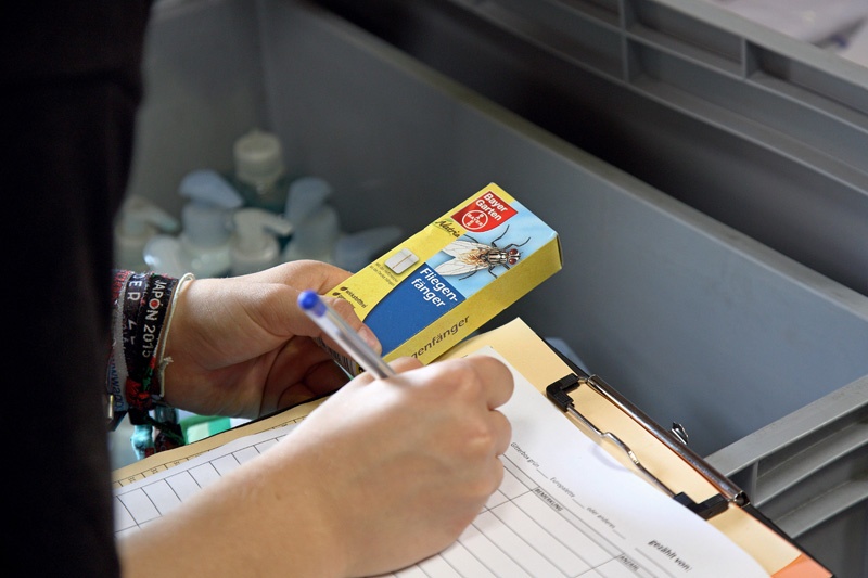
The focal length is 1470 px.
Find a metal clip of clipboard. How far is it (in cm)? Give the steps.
Location: (656, 432)
Edge pixels: (559, 380), (745, 503)
Apparent size = sqrt((745 - 559)^2 + (503 - 380)^2) = 223 px
Actual size ≈ 9.5 cm
Depth = focal length * actual size / apparent size = 1470 * 9.5 / 223 = 62.6 cm
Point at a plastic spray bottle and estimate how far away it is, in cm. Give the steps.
Location: (207, 222)
Edge pixels: (207, 169), (207, 275)
Apparent size = 275 - 169 = 106 px
Actual size ≈ 7.4 cm
Depth = focal length * actual size / apparent size = 1470 * 7.4 / 106 = 102.6 cm
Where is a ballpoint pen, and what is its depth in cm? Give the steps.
Location: (343, 334)
Edge pixels: (301, 294), (391, 376)
Apparent size = sqrt((391 - 301)^2 + (376 - 294)^2) = 122 px
Actual size ≈ 4.6 cm
Depth = focal length * actual size / apparent size = 1470 * 4.6 / 122 = 55.4 cm
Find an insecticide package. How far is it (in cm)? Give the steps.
Location: (451, 277)
Edge pixels: (336, 357), (543, 222)
Apparent size = sqrt((543 - 336)^2 + (357 - 222)^2) = 247 px
Actual size ≈ 11.2 cm
Depth = focal length * actual size / apparent size = 1470 * 11.2 / 247 = 66.7 cm
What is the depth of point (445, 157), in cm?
94.4
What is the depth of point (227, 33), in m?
1.05
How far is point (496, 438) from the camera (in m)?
0.59
